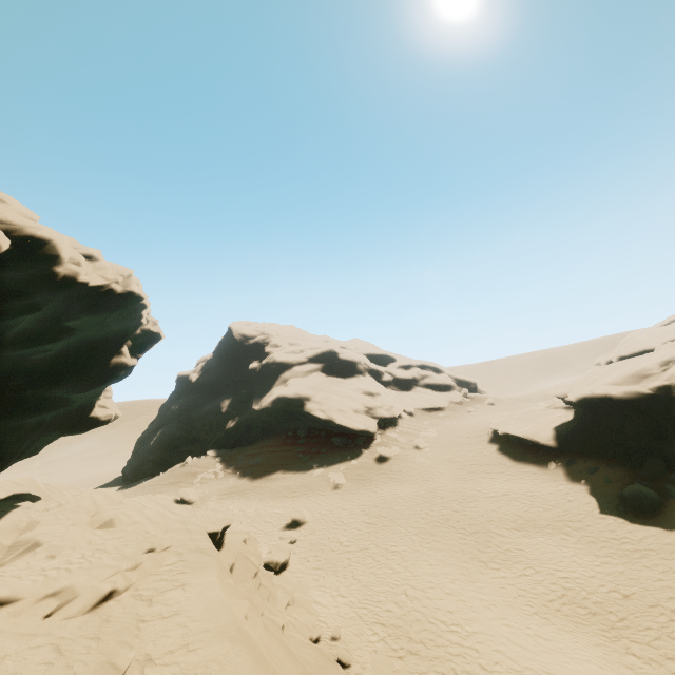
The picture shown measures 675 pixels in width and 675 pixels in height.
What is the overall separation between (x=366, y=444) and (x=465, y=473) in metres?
10.3

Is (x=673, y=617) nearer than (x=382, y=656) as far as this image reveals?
No

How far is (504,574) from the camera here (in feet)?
51.3

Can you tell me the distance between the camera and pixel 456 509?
2125 cm

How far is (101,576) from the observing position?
25.4 ft

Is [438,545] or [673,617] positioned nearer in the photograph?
[673,617]

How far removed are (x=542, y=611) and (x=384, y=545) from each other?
7.43 meters

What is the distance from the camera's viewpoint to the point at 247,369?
51.7 meters

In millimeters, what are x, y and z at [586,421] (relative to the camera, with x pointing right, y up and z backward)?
(17980, -6044, -24328)

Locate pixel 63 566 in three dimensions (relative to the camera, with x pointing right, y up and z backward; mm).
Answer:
(-6678, -5597, -8234)

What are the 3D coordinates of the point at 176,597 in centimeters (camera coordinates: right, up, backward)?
(-335, -542, -703)

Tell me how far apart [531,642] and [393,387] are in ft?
121

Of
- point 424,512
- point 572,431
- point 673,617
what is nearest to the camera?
point 673,617

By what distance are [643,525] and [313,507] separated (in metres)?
19.2

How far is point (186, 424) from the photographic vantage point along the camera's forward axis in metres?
48.4

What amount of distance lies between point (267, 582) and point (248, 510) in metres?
15.9

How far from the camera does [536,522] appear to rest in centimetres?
1911

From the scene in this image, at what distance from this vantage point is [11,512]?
1164 centimetres

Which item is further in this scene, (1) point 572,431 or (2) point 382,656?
(1) point 572,431

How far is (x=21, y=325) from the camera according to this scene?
9648 millimetres

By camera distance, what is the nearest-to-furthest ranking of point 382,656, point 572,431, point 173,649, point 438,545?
point 173,649
point 382,656
point 438,545
point 572,431

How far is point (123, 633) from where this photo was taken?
19.6 ft

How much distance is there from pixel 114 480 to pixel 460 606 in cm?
5522
